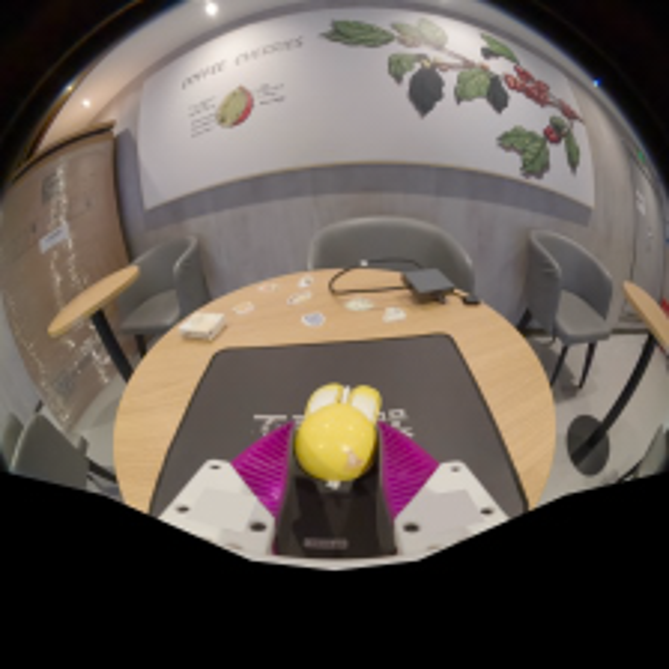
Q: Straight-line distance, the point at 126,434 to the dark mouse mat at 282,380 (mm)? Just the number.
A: 202
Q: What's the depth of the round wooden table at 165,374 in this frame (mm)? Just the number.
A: 290
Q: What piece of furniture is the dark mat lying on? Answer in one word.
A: Table
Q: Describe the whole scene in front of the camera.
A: A round wooden table with a dark mat stands in a room with grey chairs and a wall picture of coffee cherries. A yellow and white object sits at the gripper in the foreground, and a few small cut-out pieces, a white item and a black device with a cable lie towards the far side of the table. Parts of other wooden tables are visible on the left and right.
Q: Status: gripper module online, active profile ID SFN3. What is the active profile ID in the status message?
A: The active profile ID is SFN3.
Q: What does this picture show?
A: It shows a wide fisheye view from a gripper with a yellow and white object at its jaws, over a wooden table in a seating area with grey chairs.
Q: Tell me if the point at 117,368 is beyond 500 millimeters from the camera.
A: Yes.
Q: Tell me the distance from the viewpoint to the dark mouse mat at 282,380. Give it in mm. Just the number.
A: 269
